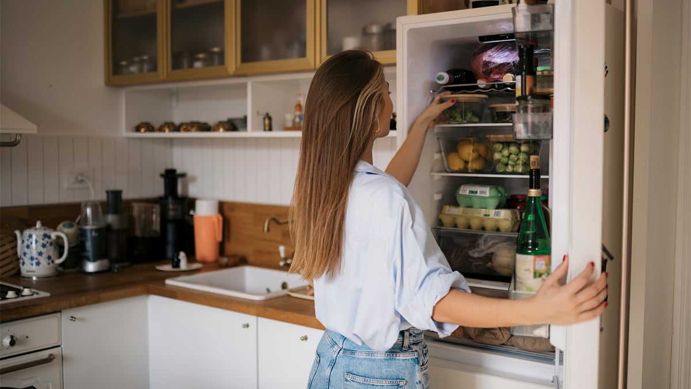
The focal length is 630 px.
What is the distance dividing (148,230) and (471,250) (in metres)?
1.72

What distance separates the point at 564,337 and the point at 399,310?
333 mm

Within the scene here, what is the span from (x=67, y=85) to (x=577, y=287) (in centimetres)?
261

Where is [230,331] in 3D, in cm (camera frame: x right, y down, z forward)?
(-42, 50, 230)

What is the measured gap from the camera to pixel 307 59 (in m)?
2.34

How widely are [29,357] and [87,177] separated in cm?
105

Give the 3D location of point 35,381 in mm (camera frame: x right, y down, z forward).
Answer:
(-1046, 631, 2109)

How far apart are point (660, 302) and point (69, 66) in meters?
2.62

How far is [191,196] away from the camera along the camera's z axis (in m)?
3.24

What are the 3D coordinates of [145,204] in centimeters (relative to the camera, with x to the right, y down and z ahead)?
(-96, 5, 302)

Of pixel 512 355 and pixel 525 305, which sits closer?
pixel 525 305

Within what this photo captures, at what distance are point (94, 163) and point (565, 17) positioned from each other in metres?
2.51

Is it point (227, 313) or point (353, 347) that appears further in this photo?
point (227, 313)

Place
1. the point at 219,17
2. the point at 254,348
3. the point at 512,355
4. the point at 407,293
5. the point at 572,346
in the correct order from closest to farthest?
the point at 572,346, the point at 407,293, the point at 512,355, the point at 254,348, the point at 219,17

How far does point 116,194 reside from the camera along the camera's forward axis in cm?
282

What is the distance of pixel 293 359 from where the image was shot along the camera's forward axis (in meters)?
2.13

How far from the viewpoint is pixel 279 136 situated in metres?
2.53

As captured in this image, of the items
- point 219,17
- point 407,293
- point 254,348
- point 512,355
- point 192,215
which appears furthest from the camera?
point 192,215

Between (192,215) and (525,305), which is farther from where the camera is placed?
(192,215)

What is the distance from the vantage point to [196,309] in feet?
7.89

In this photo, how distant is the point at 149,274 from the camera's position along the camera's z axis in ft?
8.94

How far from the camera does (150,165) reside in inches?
128

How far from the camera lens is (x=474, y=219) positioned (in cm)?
189
